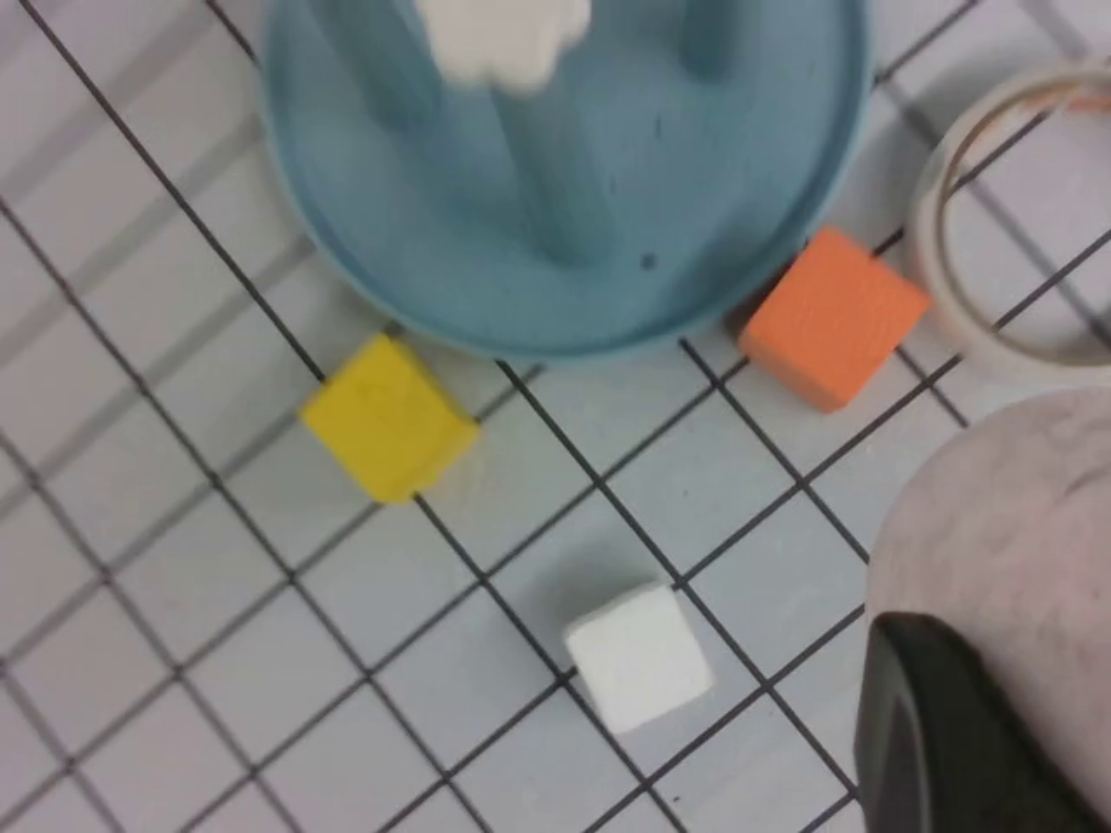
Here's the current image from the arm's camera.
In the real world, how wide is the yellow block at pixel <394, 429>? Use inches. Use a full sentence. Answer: In reality, the yellow block at pixel <394, 429> is 1.7 inches wide.
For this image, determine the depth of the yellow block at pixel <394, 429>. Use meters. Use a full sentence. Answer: Along the camera's viewing axis, the yellow block at pixel <394, 429> is 0.305 meters out.
